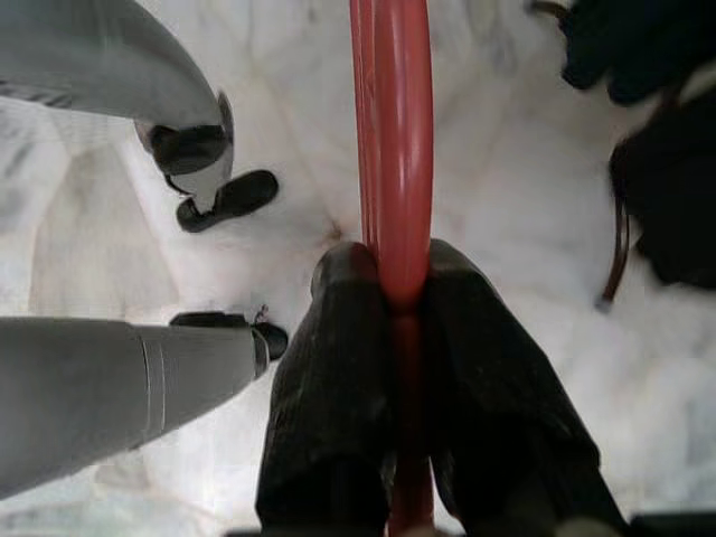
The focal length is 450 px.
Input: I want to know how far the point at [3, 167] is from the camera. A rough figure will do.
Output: 812 millimeters
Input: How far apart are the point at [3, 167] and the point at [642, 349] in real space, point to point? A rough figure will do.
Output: 1223 millimeters
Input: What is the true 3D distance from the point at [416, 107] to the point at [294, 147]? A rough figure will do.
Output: 805 millimeters
